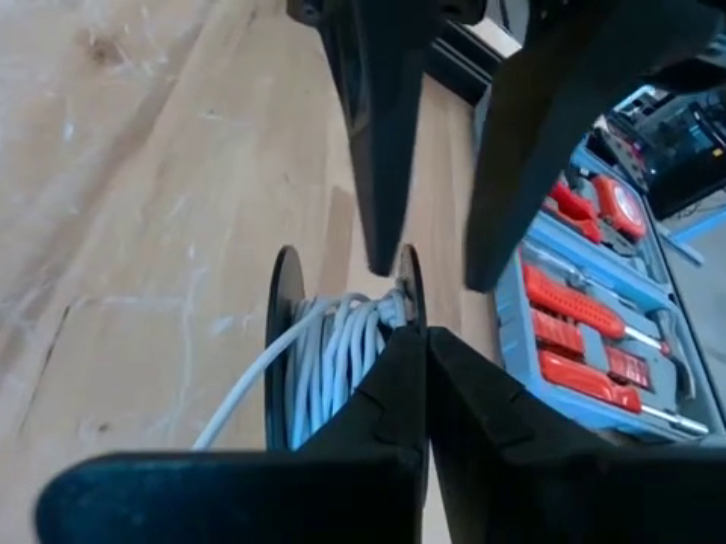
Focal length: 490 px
Check whether point <474, 233> lies at a greater depth than point <221, 197>. (yes/no) -> no
Check whether point <446, 97> lies at a greater depth than point <286, 381>. (yes/no) -> yes
Check whether point <696, 40> lies at a greater depth than point <639, 370>. (yes/no) -> no
Quick one: depth of point <108, 274>? Use millimetres. -> 174 millimeters
